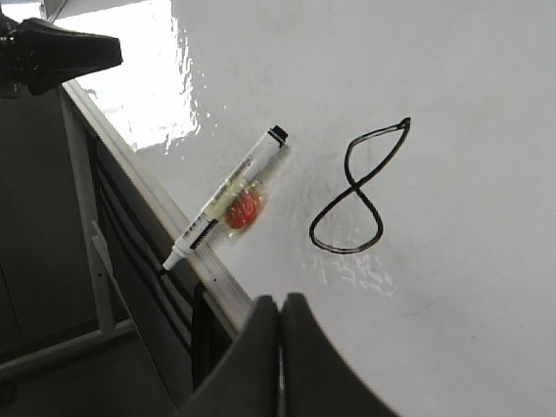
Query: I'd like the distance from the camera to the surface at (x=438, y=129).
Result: 0.282 m
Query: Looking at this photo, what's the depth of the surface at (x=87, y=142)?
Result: 0.868 m
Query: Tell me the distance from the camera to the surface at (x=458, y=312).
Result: 0.238 m
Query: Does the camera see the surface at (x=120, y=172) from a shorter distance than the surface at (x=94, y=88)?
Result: Yes
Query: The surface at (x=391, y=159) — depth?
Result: 0.295 m
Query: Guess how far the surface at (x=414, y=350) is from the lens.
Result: 0.245 m
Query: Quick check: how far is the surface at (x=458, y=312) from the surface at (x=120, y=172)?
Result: 0.387 m
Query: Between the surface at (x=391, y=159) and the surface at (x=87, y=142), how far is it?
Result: 0.712 m
